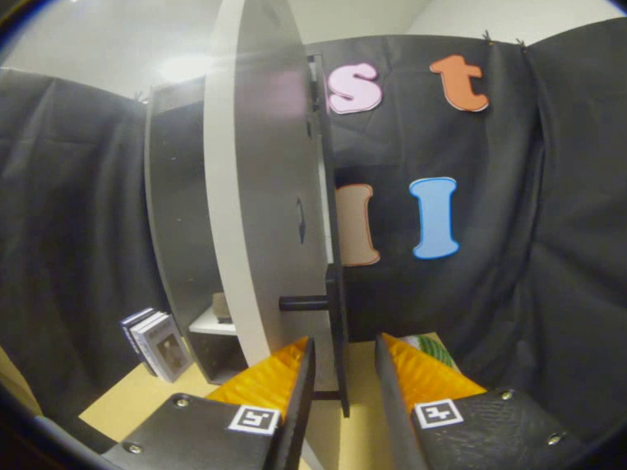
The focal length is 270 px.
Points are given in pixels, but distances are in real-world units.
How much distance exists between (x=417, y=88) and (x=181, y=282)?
3.323ft

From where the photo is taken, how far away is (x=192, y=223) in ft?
2.178

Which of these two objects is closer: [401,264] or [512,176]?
[512,176]

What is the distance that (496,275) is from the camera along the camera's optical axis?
2.737 feet

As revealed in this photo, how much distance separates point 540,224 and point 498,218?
18.0 centimetres

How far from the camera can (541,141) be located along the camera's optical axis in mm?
650

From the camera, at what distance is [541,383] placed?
575 millimetres

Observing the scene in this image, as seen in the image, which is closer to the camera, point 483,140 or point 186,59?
point 483,140

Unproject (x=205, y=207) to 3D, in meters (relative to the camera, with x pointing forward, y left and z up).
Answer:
(0.731, 0.312, 0.089)

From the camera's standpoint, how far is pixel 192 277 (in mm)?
633

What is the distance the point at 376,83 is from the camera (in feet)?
2.740

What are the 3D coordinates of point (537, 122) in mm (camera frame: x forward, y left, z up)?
(631, -787, 475)

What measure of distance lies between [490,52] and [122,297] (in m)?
1.844

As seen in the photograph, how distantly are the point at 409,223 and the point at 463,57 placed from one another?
31.01 inches

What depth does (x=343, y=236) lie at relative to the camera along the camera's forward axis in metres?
1.011

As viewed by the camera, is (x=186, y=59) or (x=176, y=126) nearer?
(x=176, y=126)

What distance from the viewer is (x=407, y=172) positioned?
873mm
